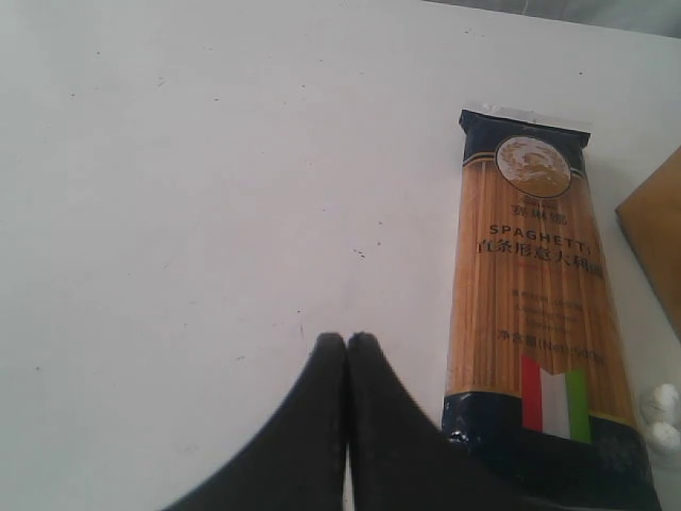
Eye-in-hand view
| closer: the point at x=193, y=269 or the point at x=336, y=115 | The point at x=193, y=269 |
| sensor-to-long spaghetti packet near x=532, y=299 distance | 277 mm |
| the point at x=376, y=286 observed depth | 311 mm |
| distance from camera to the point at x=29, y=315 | 280 mm |
